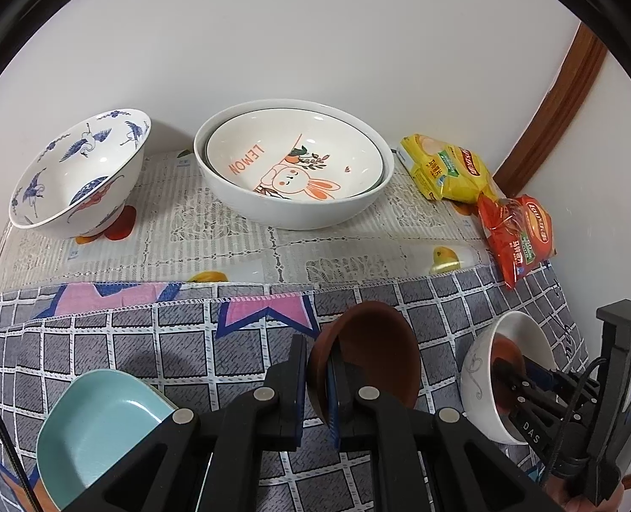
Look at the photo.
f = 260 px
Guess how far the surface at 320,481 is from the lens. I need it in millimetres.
132

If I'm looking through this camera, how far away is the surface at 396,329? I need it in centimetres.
13.1

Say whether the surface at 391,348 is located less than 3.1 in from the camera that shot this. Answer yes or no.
no

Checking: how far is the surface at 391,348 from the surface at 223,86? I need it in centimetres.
32.5

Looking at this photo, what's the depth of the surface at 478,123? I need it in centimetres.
38.2

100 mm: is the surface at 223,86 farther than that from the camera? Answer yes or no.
yes

